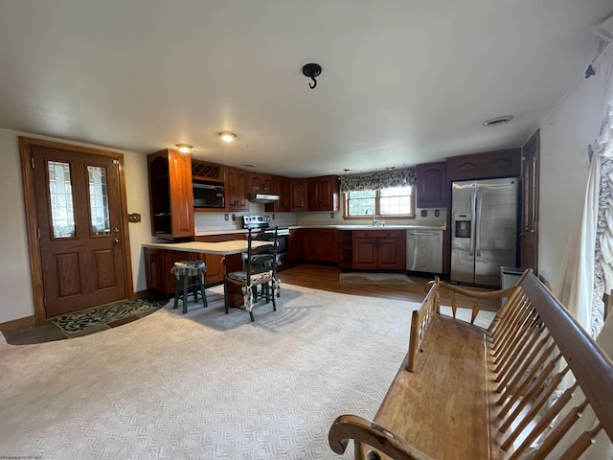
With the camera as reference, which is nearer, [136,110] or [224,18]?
[224,18]

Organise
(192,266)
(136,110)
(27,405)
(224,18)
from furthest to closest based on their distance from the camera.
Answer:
(192,266), (136,110), (27,405), (224,18)

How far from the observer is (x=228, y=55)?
149cm

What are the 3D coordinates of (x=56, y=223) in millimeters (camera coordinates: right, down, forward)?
(-3047, -76, 3039)

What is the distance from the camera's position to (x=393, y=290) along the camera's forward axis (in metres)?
3.84

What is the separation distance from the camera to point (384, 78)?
178 centimetres

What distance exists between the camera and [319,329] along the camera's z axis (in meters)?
2.60

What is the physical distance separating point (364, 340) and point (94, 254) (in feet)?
11.8

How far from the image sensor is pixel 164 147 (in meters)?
3.47

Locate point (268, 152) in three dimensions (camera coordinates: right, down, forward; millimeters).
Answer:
(-571, -1163, 3768)

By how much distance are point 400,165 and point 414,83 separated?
3192mm

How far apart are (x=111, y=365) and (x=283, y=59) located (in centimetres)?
262

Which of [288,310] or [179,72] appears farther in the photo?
[288,310]

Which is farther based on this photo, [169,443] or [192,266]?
[192,266]

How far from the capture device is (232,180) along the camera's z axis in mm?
4855

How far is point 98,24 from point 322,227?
4.84 metres

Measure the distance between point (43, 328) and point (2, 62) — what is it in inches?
104

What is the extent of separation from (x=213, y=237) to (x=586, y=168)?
4367 mm

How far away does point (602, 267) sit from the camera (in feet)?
4.45

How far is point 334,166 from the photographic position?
16.0 feet

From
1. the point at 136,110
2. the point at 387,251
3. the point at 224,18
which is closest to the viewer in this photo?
the point at 224,18

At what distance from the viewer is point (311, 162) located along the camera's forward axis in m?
4.49

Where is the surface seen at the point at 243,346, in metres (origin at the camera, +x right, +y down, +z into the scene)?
(-0.57, 1.07, 2.29)
